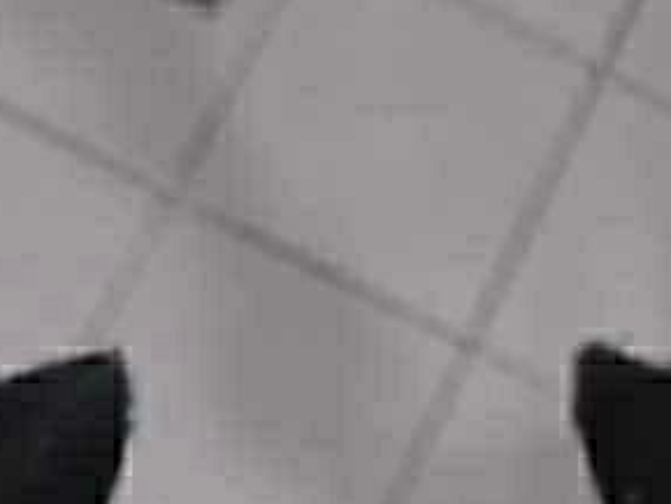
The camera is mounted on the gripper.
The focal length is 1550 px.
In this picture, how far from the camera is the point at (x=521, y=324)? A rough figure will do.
I'd say 1.3 m.
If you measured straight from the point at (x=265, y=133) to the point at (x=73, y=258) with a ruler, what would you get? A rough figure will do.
Estimated: 0.2 m.
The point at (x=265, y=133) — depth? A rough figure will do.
Looks like 1.3 m.
